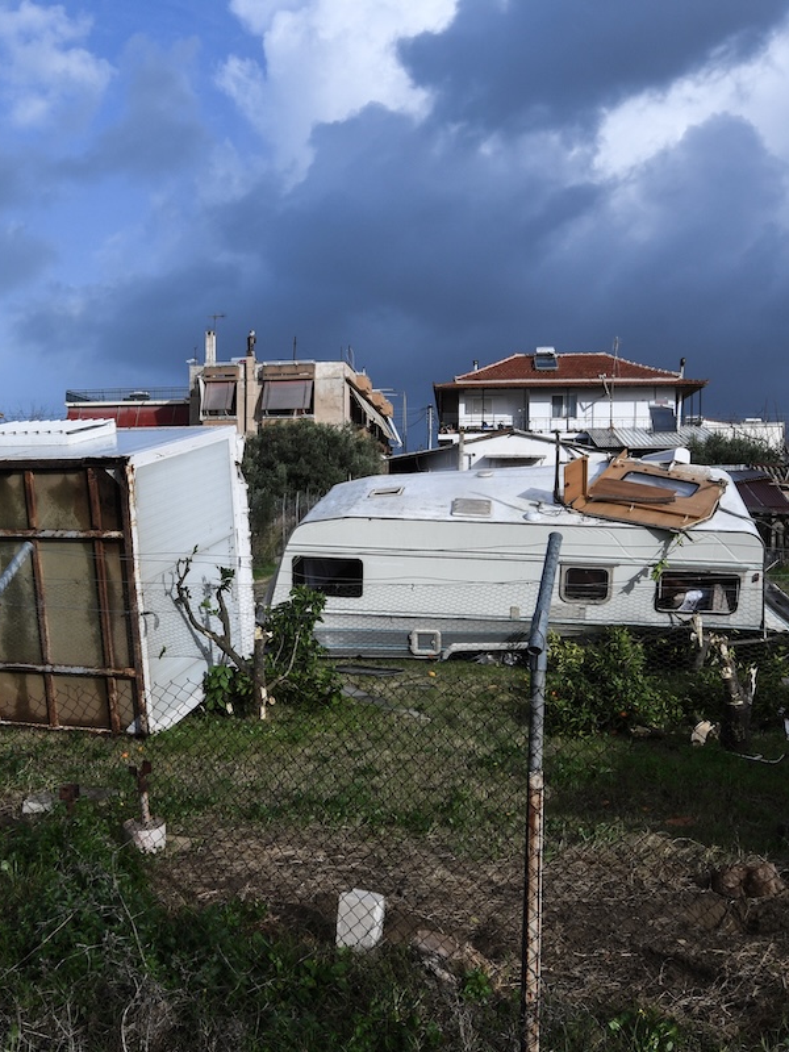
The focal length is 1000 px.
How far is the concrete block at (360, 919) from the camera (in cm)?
459.4
